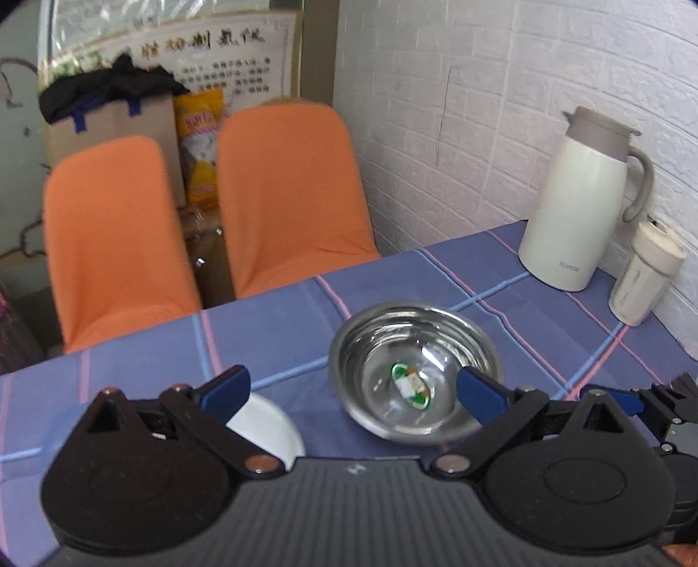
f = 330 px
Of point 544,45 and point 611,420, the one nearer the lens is point 611,420.
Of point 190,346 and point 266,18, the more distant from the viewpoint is point 266,18.
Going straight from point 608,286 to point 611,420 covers 486 millimetres.
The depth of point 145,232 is 569 millimetres.
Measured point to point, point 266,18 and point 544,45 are 891 millimetres apart.
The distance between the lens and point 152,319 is 614 millimetres.
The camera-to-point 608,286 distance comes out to 419 millimetres.
